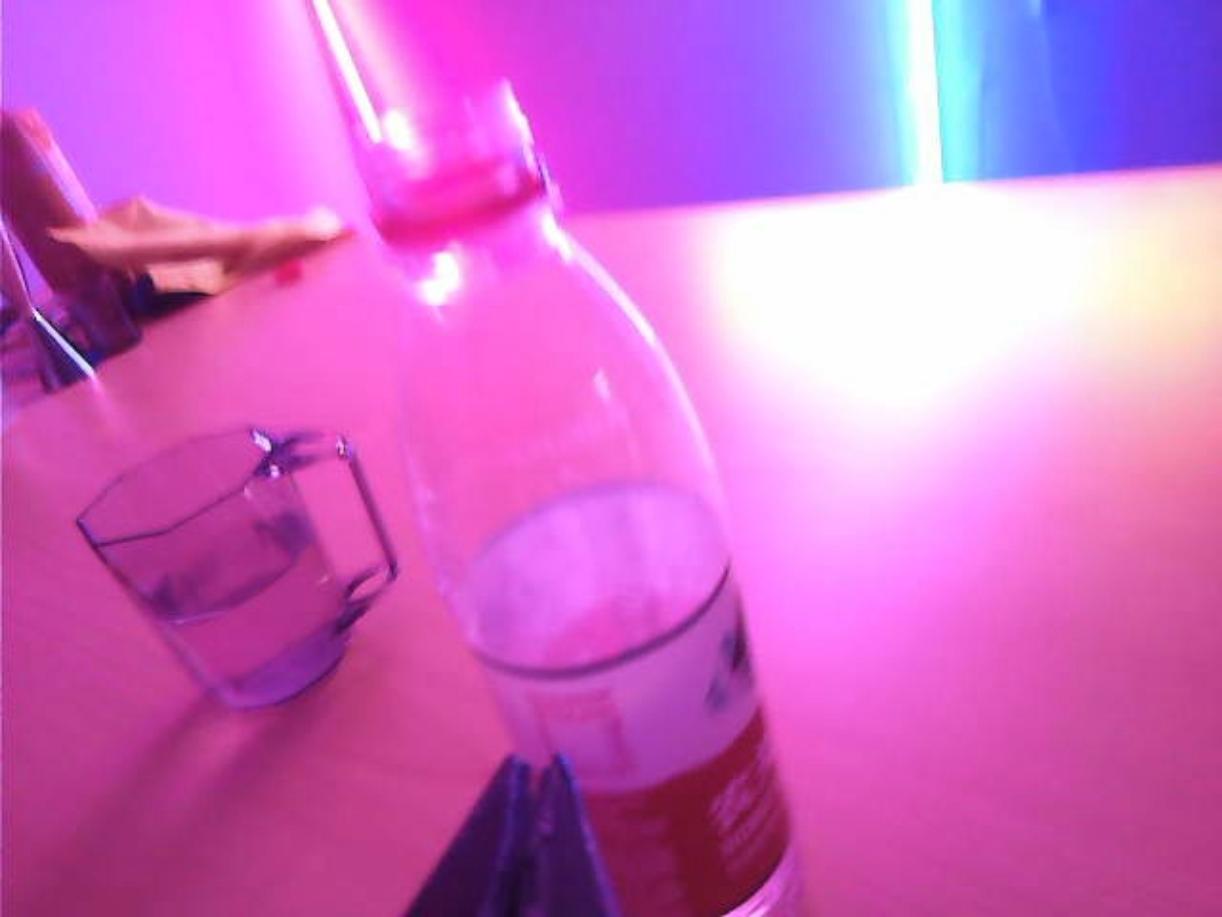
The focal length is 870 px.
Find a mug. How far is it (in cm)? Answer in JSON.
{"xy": [231, 574], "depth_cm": 34.4}
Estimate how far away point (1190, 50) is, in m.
1.474
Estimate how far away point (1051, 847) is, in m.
0.250
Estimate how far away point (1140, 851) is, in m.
0.243
